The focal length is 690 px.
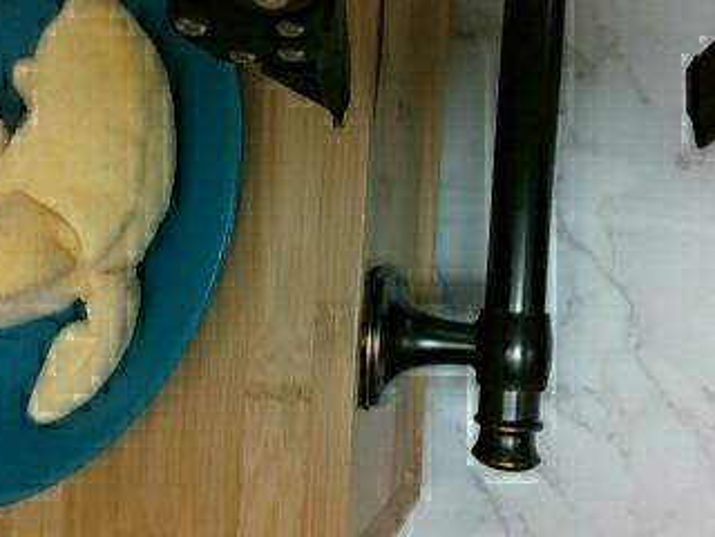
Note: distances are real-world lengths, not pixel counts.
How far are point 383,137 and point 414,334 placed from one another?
0.231 feet

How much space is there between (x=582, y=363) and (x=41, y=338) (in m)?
0.23

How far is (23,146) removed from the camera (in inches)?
7.65

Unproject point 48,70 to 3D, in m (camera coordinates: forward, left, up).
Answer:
(0.194, 0.085, 0.055)

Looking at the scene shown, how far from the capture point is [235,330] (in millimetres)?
225

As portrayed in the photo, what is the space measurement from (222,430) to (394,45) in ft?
0.48

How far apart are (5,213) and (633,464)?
0.27 metres

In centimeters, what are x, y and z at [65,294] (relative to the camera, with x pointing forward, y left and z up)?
(20.4, 8.5, -0.7)

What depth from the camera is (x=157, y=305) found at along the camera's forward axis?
21.9cm

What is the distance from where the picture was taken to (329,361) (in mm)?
216

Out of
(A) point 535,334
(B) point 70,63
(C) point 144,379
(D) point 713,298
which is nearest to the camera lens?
(B) point 70,63

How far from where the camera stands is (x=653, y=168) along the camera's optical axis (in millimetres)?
307

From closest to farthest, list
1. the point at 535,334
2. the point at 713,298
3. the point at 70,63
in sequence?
the point at 70,63 < the point at 535,334 < the point at 713,298

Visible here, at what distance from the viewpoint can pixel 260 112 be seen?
8.71 inches

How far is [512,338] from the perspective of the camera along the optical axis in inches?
9.35

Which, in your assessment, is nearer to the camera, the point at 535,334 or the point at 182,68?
the point at 182,68

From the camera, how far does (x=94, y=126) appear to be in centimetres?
19.4

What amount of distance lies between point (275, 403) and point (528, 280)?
9.5cm

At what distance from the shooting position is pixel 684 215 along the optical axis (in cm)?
30.4

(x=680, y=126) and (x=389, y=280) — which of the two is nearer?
(x=389, y=280)

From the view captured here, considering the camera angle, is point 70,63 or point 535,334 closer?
point 70,63

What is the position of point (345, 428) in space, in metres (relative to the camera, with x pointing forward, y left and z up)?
(0.216, 0.004, -0.050)

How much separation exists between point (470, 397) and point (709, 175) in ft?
0.49
